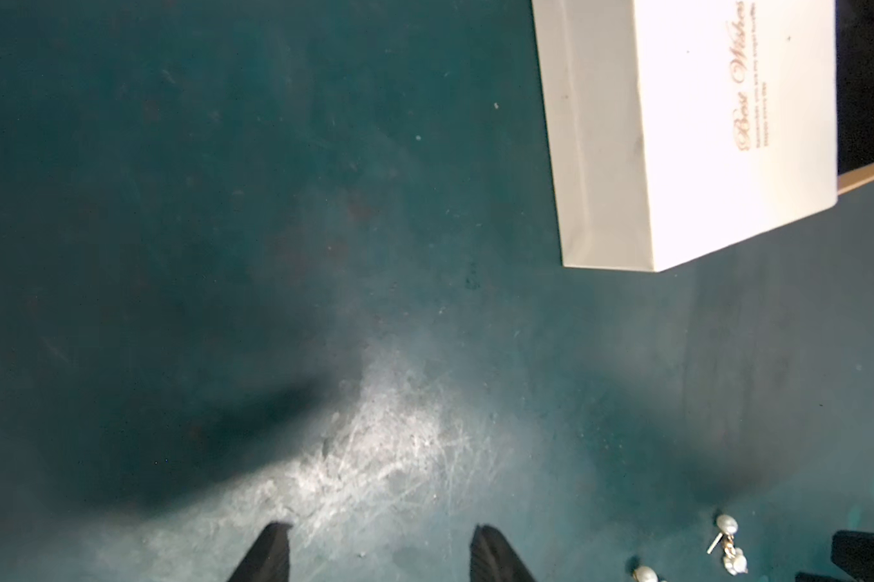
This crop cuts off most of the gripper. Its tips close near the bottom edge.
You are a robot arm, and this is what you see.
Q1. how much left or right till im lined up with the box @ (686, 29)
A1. right: 83 mm

